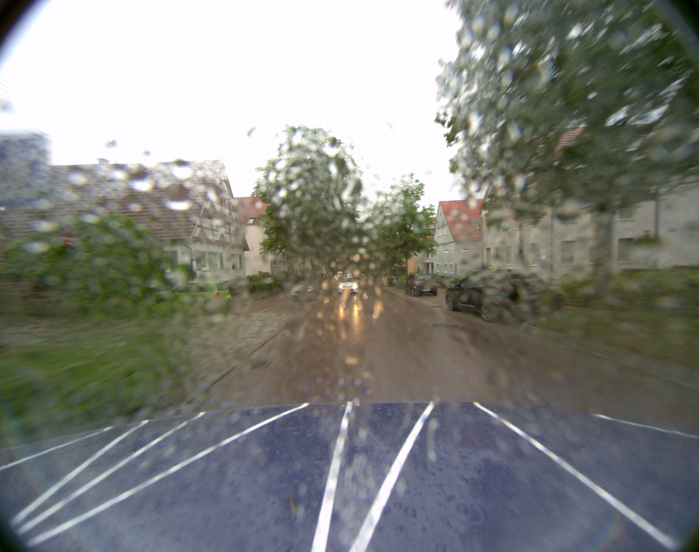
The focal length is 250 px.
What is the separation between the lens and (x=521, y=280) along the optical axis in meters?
7.11

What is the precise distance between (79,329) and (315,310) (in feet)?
27.0

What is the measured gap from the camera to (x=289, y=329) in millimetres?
8104

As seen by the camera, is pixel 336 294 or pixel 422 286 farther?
pixel 336 294

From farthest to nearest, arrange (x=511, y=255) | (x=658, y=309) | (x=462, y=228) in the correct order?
(x=462, y=228) > (x=511, y=255) > (x=658, y=309)

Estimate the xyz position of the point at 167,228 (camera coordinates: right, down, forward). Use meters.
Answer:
(-11.56, -3.16, 15.47)

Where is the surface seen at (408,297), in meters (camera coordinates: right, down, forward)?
(3.97, 1.31, 16.79)

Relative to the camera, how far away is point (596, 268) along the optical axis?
18.1 ft

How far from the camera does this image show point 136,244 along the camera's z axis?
9553 mm

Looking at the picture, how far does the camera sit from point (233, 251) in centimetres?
2160

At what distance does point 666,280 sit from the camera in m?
6.69

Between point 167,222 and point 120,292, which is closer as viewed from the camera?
point 120,292

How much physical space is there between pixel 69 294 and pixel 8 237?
462 cm

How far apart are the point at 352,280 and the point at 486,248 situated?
13.2 m

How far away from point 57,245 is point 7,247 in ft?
10.1

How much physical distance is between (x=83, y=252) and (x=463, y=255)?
3103 cm

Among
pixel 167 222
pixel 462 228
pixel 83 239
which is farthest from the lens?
pixel 462 228

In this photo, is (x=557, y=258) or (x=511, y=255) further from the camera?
(x=511, y=255)

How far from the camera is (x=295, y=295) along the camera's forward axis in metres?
15.6

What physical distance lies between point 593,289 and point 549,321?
3.73 feet

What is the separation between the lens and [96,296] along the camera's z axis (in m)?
8.80

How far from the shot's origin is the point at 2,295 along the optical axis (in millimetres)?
8870

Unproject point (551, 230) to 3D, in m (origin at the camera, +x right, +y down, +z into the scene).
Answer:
(12.89, -3.11, 15.78)
